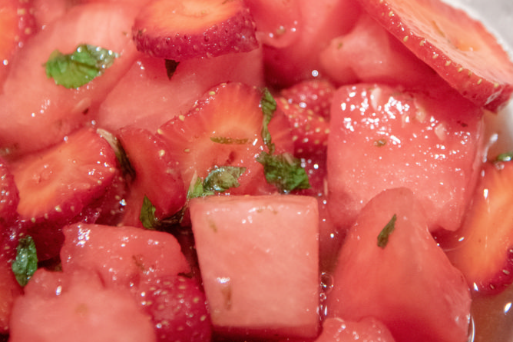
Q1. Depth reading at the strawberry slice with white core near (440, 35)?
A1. 15.4 cm.

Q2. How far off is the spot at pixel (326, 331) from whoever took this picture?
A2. 12.9 cm.

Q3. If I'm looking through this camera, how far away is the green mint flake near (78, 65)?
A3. 15.2 cm.

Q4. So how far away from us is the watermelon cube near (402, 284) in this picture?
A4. 12.8 cm.

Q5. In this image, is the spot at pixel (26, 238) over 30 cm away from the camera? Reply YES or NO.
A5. NO.

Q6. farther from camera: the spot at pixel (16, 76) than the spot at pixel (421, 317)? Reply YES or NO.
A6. YES.

